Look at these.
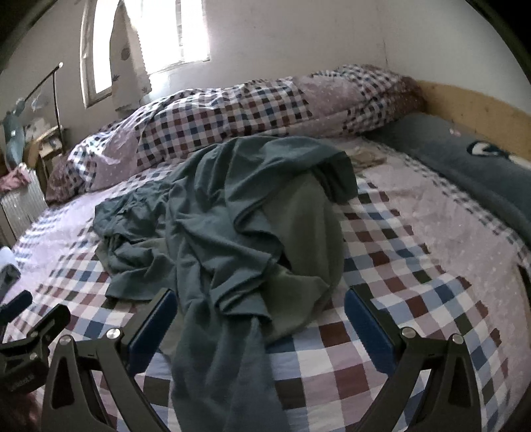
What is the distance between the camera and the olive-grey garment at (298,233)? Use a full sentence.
In this image, the depth of the olive-grey garment at (298,233) is roughly 21.2 cm.

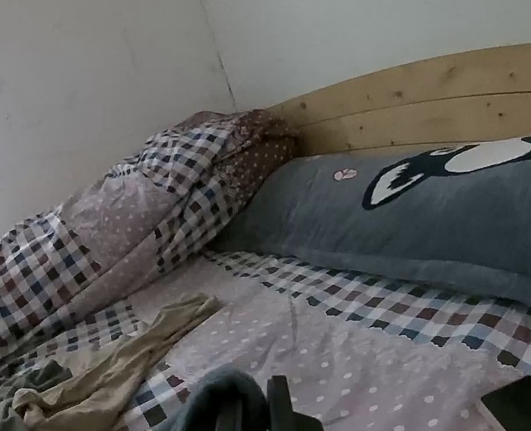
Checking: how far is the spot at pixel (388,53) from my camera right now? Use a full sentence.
Looking through the camera, the spot at pixel (388,53) is about 80.5 cm away.

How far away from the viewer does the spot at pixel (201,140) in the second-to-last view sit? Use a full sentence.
The depth at the spot at pixel (201,140) in the second-to-last view is 64.9 cm.

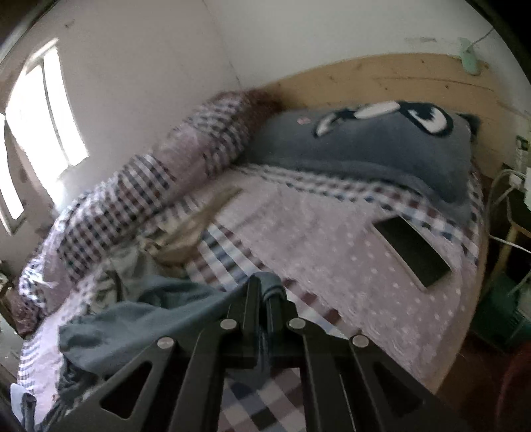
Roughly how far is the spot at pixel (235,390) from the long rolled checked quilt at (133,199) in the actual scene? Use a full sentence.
The straight-line distance between the spot at pixel (235,390) and the long rolled checked quilt at (133,199) is 79.2 cm.

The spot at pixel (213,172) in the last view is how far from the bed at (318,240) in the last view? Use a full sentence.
The distance separating the bed at (318,240) in the last view and the spot at pixel (213,172) in the last view is roughly 68.4 cm.

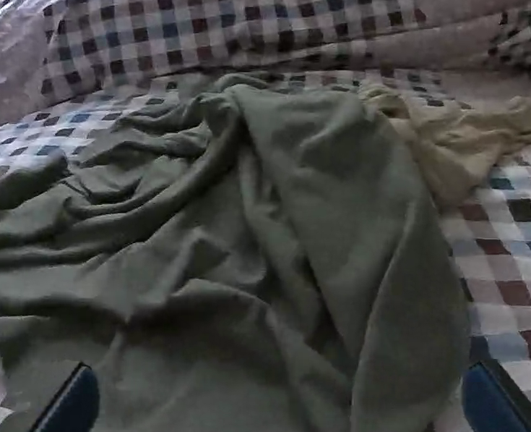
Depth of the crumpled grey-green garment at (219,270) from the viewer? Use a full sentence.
The camera's distance to the crumpled grey-green garment at (219,270) comes out to 25.7 cm.

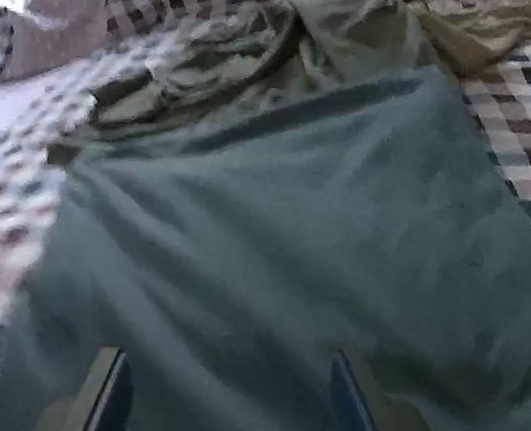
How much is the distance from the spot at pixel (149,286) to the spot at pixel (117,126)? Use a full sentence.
Measured point to point, the spot at pixel (149,286) and the spot at pixel (117,126) are 29.7 cm apart.

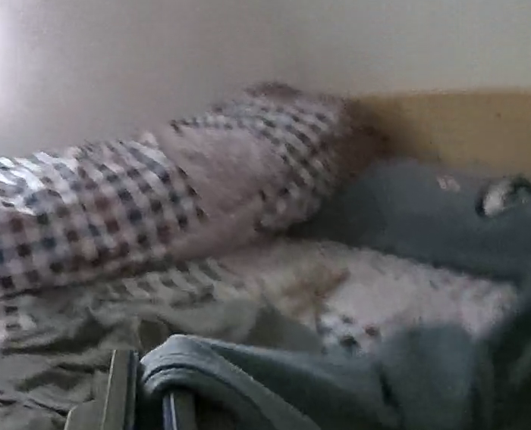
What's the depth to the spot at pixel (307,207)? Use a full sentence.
Seen from the camera, the spot at pixel (307,207) lies at a depth of 117.2 cm.

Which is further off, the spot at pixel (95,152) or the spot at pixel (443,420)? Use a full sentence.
Between the spot at pixel (95,152) and the spot at pixel (443,420), the one lying at greater depth is the spot at pixel (95,152).

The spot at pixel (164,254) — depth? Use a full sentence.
In camera coordinates, the spot at pixel (164,254) has a depth of 90.6 cm.

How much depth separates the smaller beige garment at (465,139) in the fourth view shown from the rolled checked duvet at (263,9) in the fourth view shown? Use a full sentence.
The extra depth of the rolled checked duvet at (263,9) in the fourth view shown over the smaller beige garment at (465,139) in the fourth view shown is 24.4 cm.

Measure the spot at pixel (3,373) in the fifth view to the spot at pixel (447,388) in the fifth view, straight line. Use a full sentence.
As the crow flies, the spot at pixel (3,373) in the fifth view to the spot at pixel (447,388) in the fifth view is 19.7 cm.

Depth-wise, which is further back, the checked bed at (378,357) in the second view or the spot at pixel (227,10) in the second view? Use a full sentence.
Given the checked bed at (378,357) in the second view and the spot at pixel (227,10) in the second view, the farther one from the lens is the spot at pixel (227,10) in the second view.

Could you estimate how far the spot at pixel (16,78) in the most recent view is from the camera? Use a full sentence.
The spot at pixel (16,78) in the most recent view has a depth from the camera of 115.6 cm.

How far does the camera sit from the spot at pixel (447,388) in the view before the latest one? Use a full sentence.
Seen from the camera, the spot at pixel (447,388) in the view before the latest one lies at a depth of 16.9 cm.

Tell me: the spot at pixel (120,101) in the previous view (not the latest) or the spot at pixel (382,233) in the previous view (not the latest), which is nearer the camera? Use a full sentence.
Comparing how far the spot at pixel (120,101) in the previous view (not the latest) and the spot at pixel (382,233) in the previous view (not the latest) are from the camera, the nearer is the spot at pixel (382,233) in the previous view (not the latest).

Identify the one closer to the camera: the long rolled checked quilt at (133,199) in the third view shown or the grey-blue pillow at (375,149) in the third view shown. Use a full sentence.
Of the long rolled checked quilt at (133,199) in the third view shown and the grey-blue pillow at (375,149) in the third view shown, the camera is closer to the grey-blue pillow.

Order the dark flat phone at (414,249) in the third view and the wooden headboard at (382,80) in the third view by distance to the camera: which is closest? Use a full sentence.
Depth-wise, of the dark flat phone at (414,249) in the third view and the wooden headboard at (382,80) in the third view, the nearer is the dark flat phone.

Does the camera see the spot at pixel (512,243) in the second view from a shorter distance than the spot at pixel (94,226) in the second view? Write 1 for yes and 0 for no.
1

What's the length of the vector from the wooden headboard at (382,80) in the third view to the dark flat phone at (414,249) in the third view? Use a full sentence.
The real-world distance between the wooden headboard at (382,80) in the third view and the dark flat phone at (414,249) in the third view is approximately 64.7 cm.

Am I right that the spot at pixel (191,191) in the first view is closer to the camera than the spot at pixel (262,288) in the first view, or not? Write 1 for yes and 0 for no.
0

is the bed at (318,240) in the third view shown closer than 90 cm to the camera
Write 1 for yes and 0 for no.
1

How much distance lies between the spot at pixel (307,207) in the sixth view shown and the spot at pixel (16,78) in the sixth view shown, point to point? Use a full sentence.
distance from the spot at pixel (307,207) in the sixth view shown to the spot at pixel (16,78) in the sixth view shown is roughly 88.1 cm

